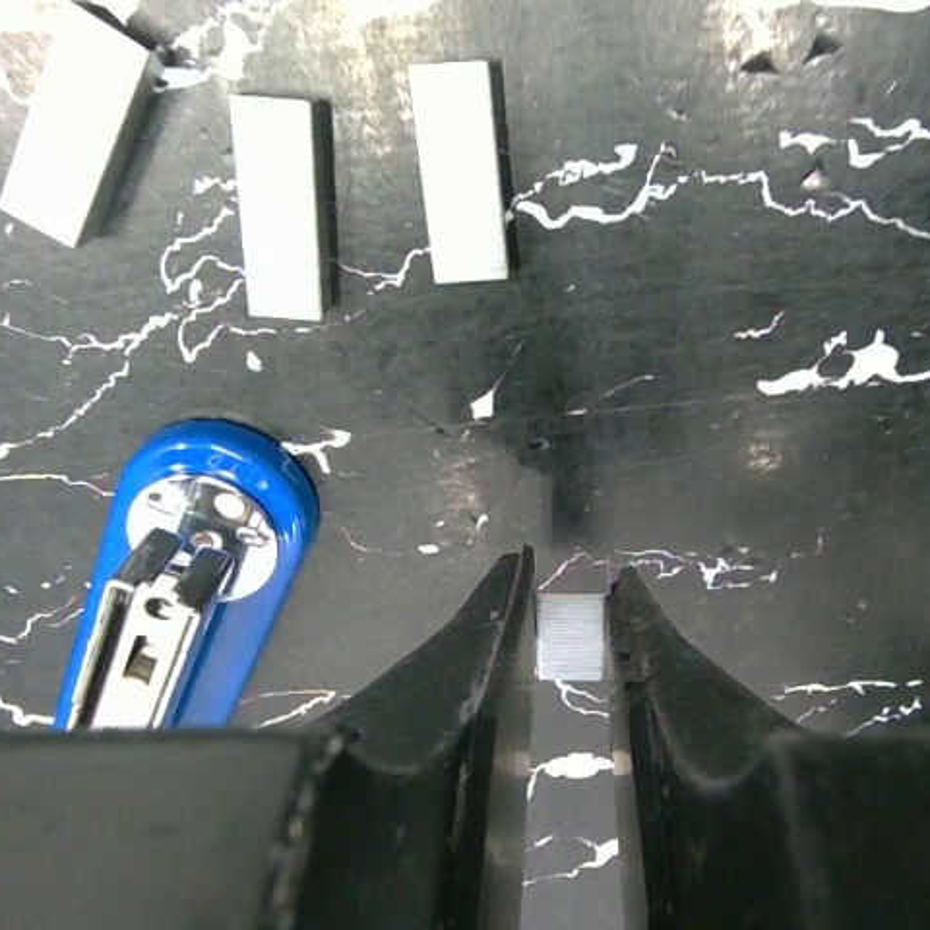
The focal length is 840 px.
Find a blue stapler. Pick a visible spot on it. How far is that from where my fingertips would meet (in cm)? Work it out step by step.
Where the fingertips would meet: at (570, 573), depth ≈ 14.9 cm
Blue stapler: at (214, 522), depth ≈ 15.8 cm
Ahead = object depth − fingertip depth = 15.8 − 14.9 = 0.9 cm
Right of the fingertips ≈ -6.8 cm
Down from the fingertips ≈ -0.8 cm
Distance = √(ahead² + right² + down²) = √(0.9² + (-6.8)² + (-0.8)²) = 6.9 cm
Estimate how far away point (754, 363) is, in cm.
15.7
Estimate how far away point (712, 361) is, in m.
0.16
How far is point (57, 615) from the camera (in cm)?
17.9
